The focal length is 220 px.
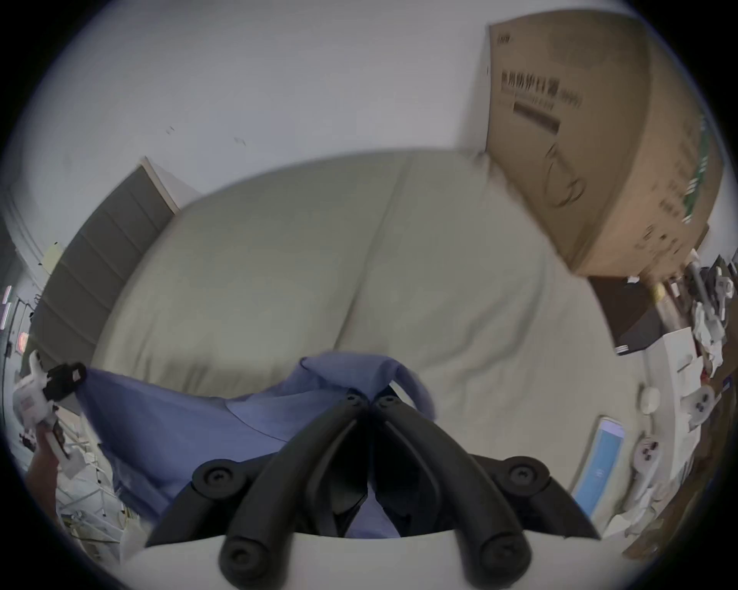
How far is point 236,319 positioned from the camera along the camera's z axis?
337 millimetres

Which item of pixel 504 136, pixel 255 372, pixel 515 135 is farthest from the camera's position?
pixel 504 136

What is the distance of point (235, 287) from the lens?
1.249ft

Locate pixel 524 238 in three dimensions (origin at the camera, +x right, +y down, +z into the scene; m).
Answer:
(0.307, -0.112, 0.350)

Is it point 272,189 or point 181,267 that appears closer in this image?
point 181,267

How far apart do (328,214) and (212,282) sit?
303 mm

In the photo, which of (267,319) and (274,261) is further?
(274,261)

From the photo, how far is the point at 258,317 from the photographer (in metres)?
0.330

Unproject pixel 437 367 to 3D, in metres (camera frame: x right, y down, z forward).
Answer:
(0.085, 0.088, 0.251)

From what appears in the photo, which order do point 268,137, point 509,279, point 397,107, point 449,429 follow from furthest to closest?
1. point 268,137
2. point 397,107
3. point 509,279
4. point 449,429

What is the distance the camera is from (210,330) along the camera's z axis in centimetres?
33.2

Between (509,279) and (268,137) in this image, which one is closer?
(509,279)

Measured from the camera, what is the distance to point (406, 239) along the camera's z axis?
38.0 cm

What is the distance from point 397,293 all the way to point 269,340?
205 mm

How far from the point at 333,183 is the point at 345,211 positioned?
0.562 feet

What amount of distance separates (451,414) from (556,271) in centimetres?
31.3

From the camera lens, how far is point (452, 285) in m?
0.313

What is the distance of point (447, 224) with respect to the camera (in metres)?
0.390

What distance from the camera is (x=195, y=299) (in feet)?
1.275

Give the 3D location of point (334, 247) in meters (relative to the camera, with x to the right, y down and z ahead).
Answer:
(-0.064, -0.088, 0.394)

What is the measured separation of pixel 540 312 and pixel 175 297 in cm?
76.1

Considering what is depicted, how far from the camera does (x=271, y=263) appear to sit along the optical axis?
1.312ft

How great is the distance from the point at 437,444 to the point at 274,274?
1.278ft
